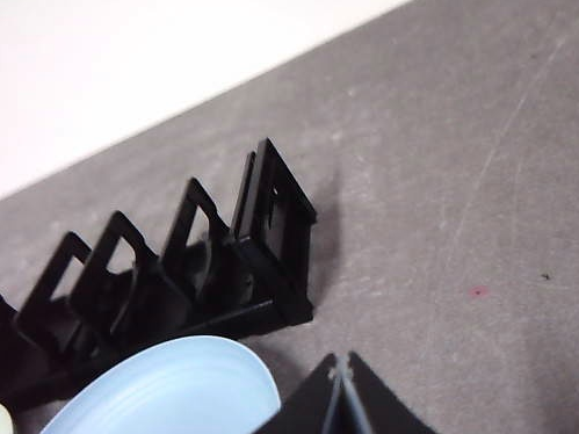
Wrist-cam up/down from the gripper axis toward the blue plate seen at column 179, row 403 ... down
the blue plate range from camera (cm) ... 34
